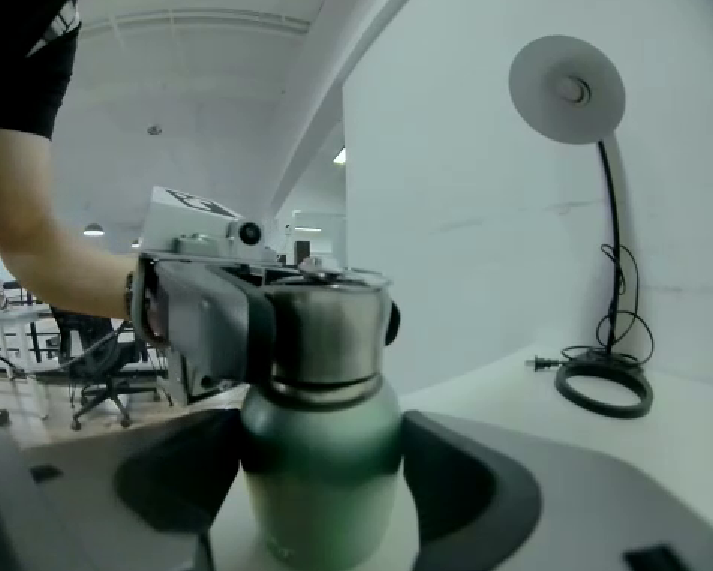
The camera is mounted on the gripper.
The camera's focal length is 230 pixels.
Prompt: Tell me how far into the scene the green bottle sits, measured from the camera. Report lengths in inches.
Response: 2.9

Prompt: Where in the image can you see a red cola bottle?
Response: No red cola bottle visible.

